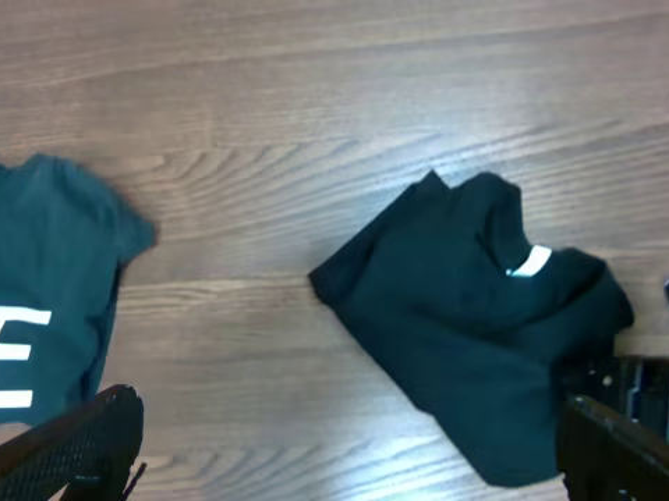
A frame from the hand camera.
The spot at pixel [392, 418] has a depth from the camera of 16.5in.
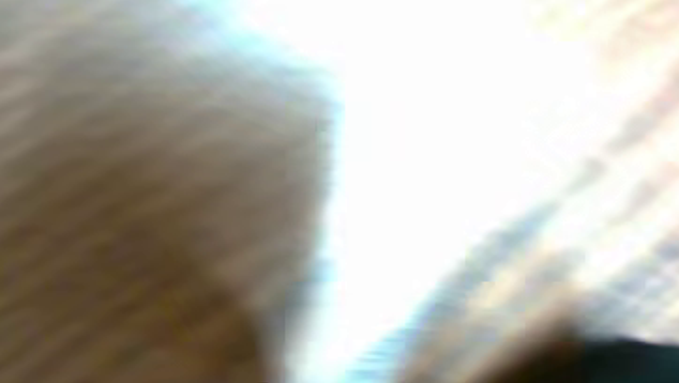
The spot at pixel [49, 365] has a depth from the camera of 3.9in.
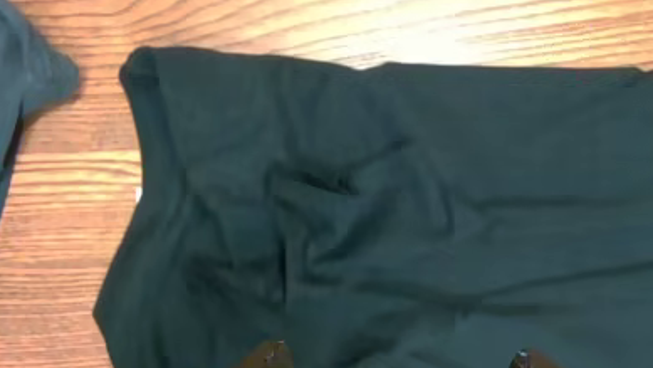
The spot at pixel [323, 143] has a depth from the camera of 15.6in.
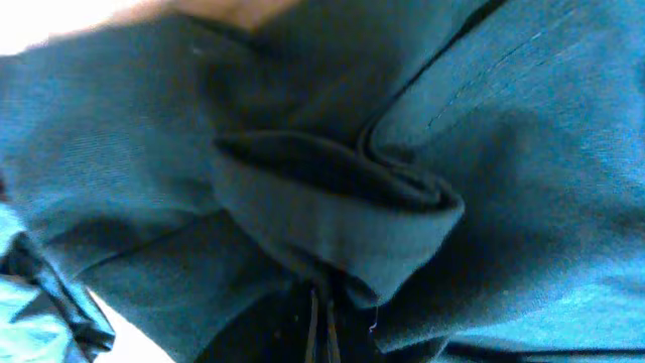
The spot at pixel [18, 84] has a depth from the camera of 5.1in.
